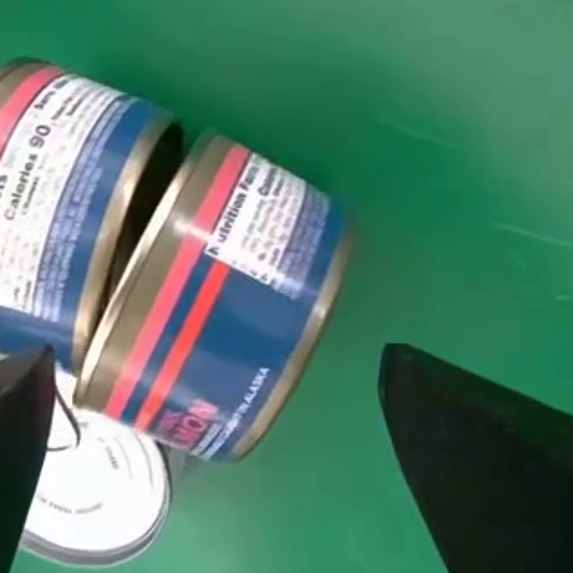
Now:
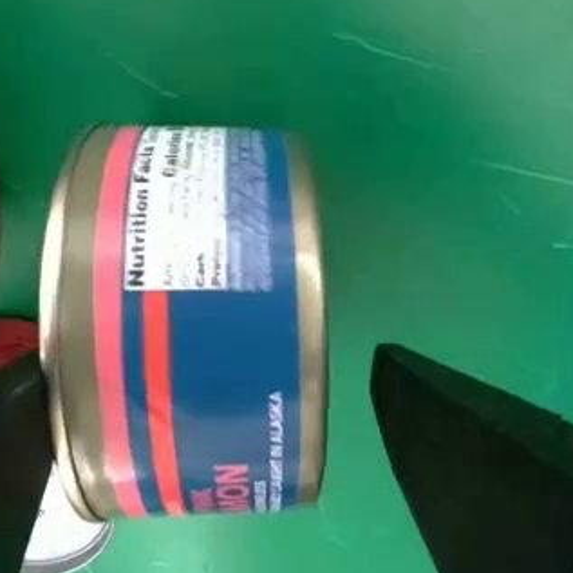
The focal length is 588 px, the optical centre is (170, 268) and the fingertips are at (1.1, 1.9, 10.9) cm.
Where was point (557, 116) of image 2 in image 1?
[557, 190]
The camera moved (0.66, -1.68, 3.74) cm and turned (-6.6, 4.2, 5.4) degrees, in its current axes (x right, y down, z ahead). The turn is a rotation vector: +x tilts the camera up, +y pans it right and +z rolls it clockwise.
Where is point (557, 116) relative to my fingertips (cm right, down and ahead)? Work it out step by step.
Match in image 1: (557, 190)
Lens distortion: small
With the camera's turn undone = (557, 190) rotated by (6.6, -4.2, -5.4) degrees = (495, 91)
Shift in x = 495 − 557 = -62 px
Pixels from centre = 495 − 170 = 325 px
Depth = (focal length × move right − pixels from centre × move ahead) ÷ shift = (588 × 0.66 − 325 × 3.74) ÷ (-62) = (388.08 − 1215.5) ÷ (-62) = -827.42 ÷ (-62) = 13.3 cm
Right of the camera = (x − centre x) × depth ÷ focal length = (557 − 170) × 13.3 ÷ 588 = 8.8 cm
Down from the camera = (y − centre y) × depth ÷ focal length = (116 − 268) × 13.3 ÷ 588 = -3.4 cm
Offset = (right, down, depth) − fingertips = (8.8, -3.4, 13.3) − (1.1, 1.9, 10.9) = (7.7, -5.3, 2.4) cm
Would the fingertips close on that exact spot? no
